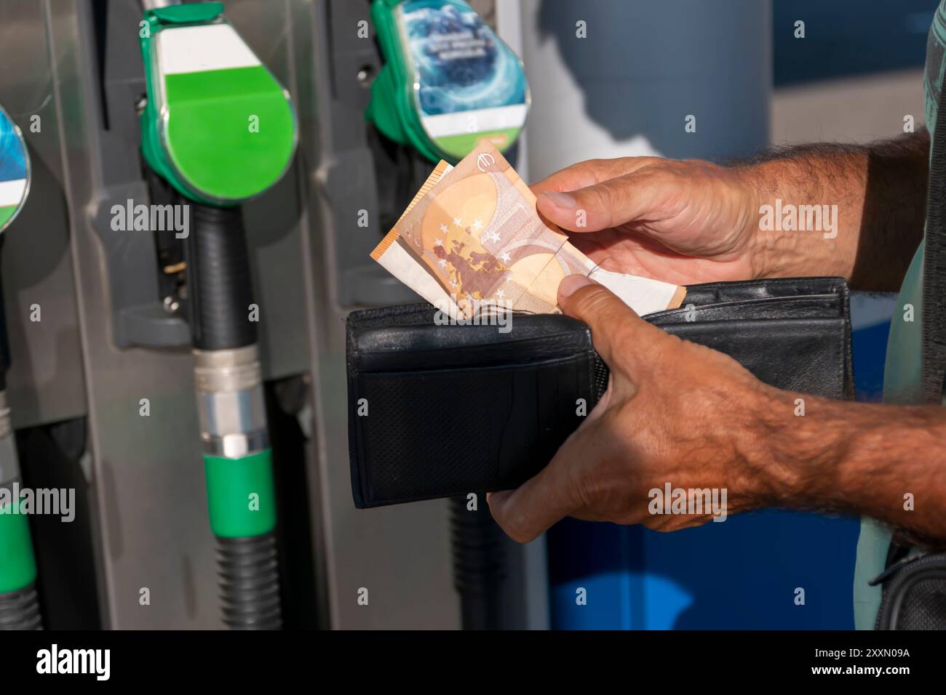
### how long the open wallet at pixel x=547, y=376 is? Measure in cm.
19.5

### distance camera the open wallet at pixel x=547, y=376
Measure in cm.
64.5

